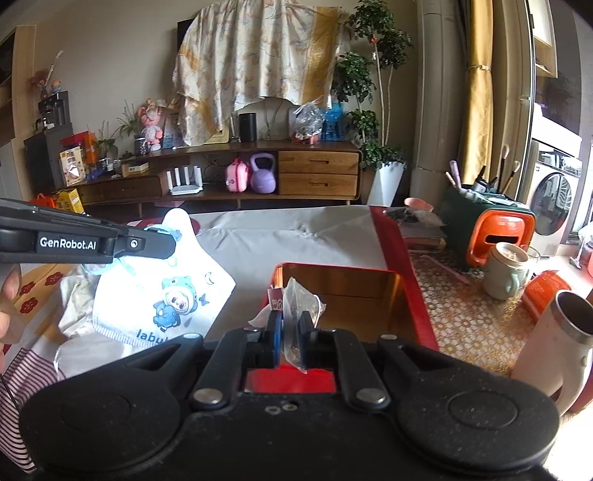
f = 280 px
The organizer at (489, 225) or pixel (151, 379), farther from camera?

the organizer at (489, 225)

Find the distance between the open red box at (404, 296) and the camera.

33.1 cm

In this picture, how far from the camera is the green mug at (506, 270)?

35.0 cm

